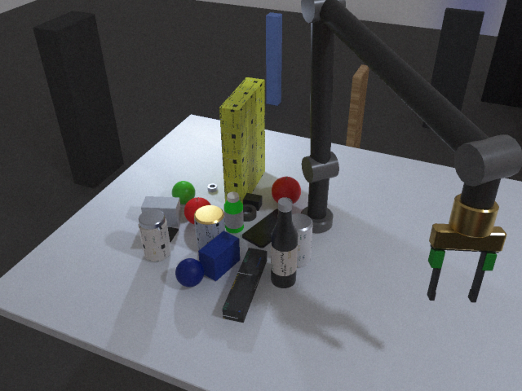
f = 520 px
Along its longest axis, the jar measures 13 cm.
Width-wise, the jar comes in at 7 cm.
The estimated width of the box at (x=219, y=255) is 11 cm.
